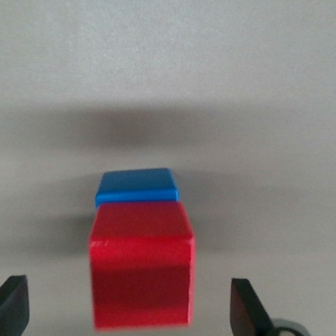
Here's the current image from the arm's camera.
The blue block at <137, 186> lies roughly seven centimetres from the fingertips.
